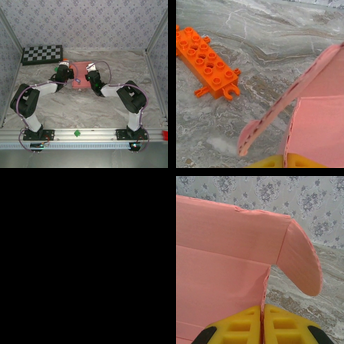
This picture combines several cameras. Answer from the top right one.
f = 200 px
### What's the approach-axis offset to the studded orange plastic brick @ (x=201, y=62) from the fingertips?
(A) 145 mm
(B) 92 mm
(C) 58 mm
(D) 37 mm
A

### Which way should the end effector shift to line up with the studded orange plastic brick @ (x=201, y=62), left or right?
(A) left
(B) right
A

